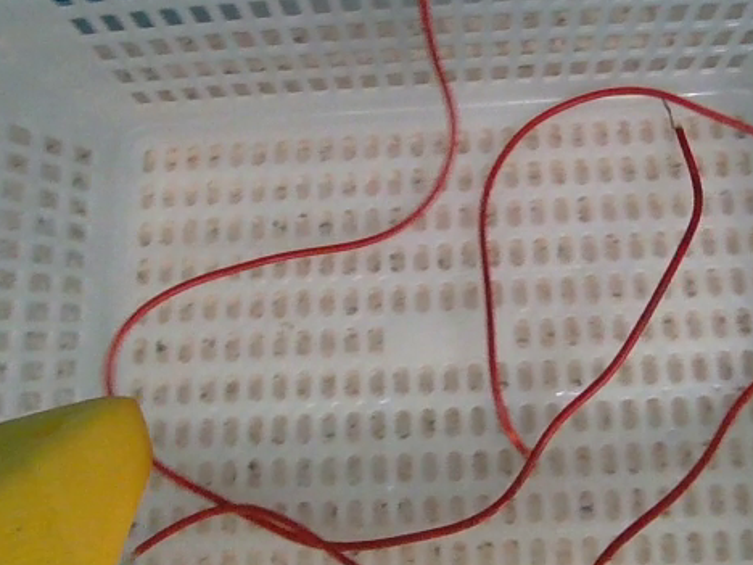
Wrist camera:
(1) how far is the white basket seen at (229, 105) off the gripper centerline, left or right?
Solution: left by 9.4 cm
